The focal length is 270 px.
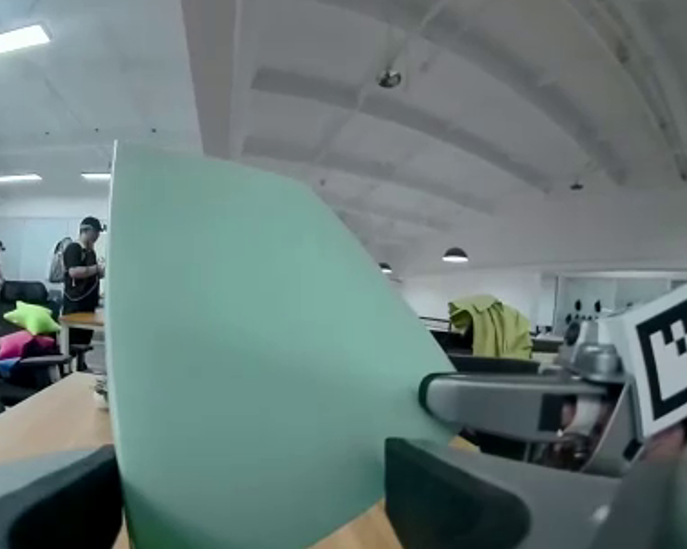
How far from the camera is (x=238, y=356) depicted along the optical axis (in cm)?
10.2

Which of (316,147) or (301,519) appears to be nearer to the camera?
(301,519)

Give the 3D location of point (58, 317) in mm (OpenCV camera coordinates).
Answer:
(-1969, 255, 1229)

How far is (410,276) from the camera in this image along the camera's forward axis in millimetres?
7957

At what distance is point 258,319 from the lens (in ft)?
0.378

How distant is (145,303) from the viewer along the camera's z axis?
0.305 feet

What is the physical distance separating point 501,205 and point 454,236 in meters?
1.373

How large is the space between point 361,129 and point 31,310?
14.569 feet

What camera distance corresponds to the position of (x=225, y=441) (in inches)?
3.20

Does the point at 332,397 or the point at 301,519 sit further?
the point at 332,397

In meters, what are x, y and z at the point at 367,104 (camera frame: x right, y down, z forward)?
(0.413, -2.273, 3.539)

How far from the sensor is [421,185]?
18.303ft

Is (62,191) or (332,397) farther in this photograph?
(62,191)

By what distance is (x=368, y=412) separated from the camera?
0.401ft

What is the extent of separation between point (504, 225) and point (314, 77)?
5.052 meters

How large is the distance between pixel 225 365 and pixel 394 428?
8.7 cm

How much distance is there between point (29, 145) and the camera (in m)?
2.647
